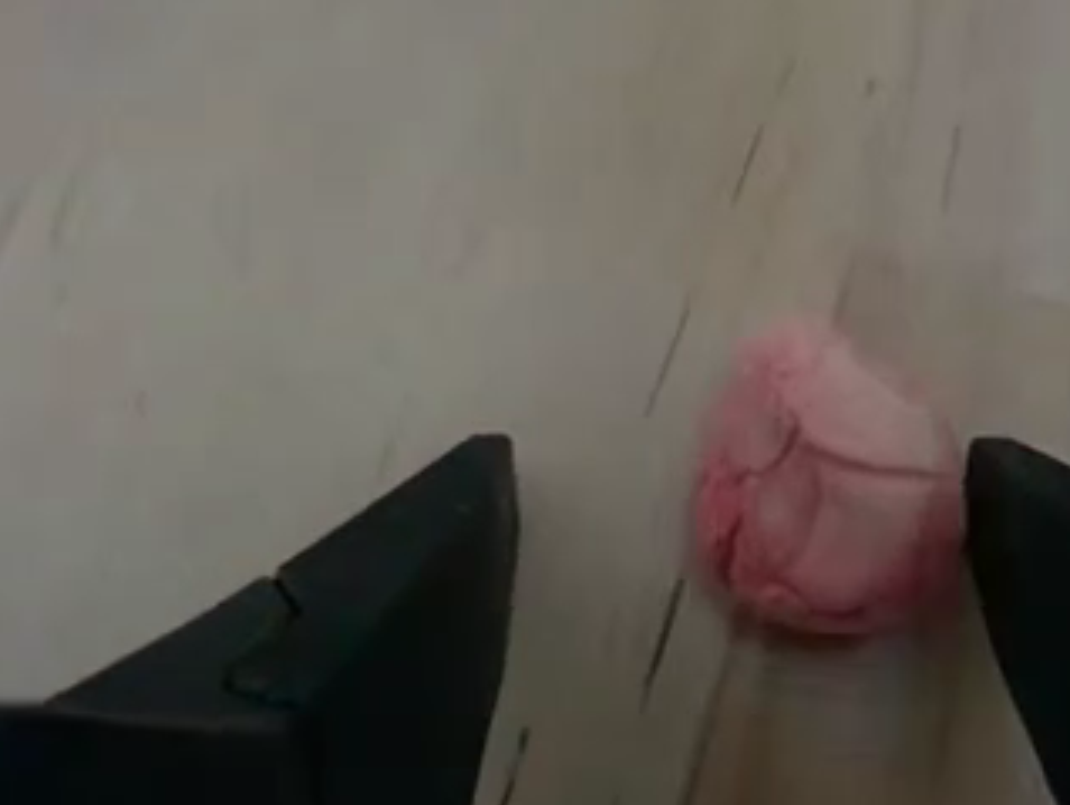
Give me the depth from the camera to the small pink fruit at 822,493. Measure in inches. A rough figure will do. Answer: 4 in
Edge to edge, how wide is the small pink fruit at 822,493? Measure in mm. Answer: 25 mm
